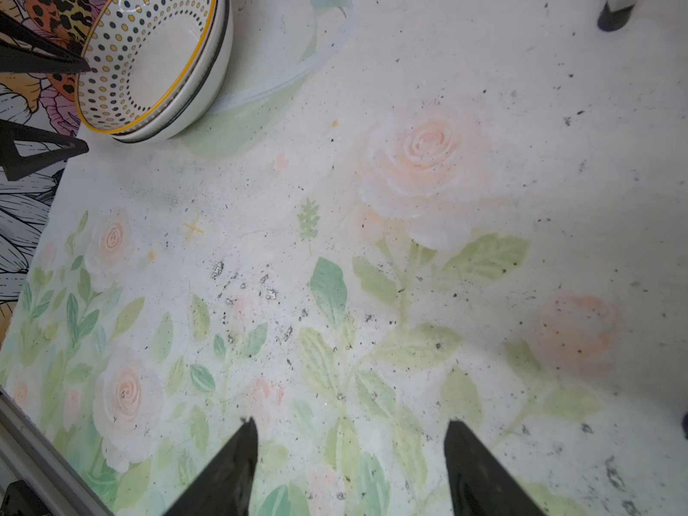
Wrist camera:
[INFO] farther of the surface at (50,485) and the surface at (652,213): the surface at (50,485)
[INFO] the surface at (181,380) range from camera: 0.27 m
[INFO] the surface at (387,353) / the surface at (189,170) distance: 0.29 m
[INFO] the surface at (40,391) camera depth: 0.37 m
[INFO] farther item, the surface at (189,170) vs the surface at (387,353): the surface at (189,170)
